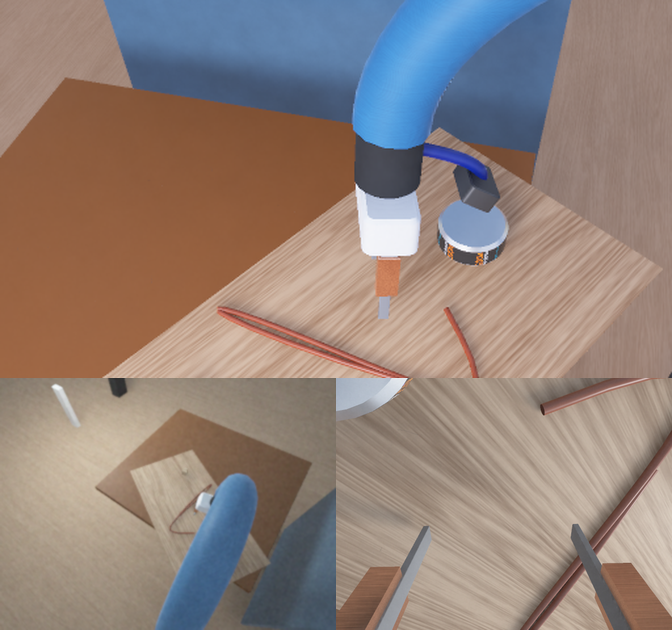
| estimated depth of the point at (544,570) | 8.5 inches. |
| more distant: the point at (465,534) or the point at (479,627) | The point at (479,627). |
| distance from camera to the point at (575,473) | 6.7 inches. |
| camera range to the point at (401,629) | 8.4 inches. |
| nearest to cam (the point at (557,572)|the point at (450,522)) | The point at (450,522). |
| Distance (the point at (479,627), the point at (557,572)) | 3.8 inches. |
